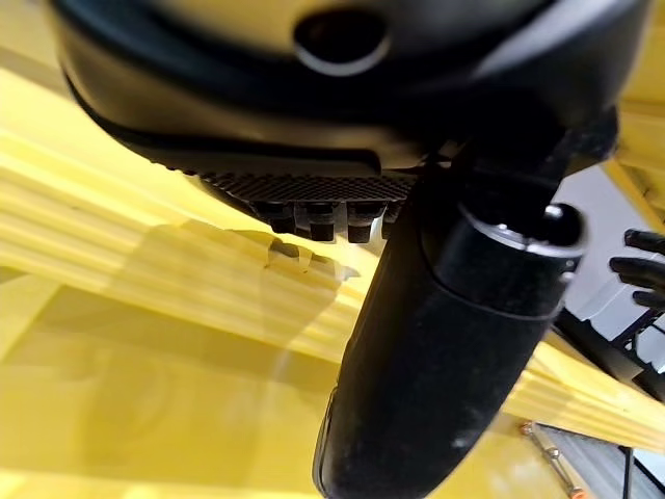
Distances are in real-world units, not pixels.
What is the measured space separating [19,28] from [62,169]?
210mm

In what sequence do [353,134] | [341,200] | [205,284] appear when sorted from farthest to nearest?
1. [205,284]
2. [341,200]
3. [353,134]

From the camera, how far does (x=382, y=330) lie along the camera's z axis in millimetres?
75

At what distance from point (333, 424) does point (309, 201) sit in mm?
67

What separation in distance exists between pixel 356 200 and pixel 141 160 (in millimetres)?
104

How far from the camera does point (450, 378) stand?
71 millimetres

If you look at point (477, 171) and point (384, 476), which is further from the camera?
point (384, 476)

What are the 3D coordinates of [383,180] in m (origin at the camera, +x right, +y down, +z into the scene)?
(0.008, -0.019, 0.074)

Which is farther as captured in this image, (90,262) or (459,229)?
(90,262)

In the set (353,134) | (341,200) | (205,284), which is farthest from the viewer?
(205,284)

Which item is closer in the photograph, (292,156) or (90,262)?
(292,156)

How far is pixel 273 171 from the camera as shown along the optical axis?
70 mm

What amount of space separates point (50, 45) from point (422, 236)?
300mm

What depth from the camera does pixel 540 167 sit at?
0.058 meters

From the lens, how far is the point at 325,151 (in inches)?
2.48

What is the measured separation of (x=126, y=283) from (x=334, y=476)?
0.094m

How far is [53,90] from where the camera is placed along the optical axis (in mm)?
169

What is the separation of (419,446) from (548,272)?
5.5 cm

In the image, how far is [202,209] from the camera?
0.124m

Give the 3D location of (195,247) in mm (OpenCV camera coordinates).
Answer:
(-56, -5, 115)

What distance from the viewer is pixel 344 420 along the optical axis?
88 millimetres

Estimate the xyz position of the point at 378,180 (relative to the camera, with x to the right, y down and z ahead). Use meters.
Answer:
(0.007, -0.019, 0.075)

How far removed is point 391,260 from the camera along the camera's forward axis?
0.075 m
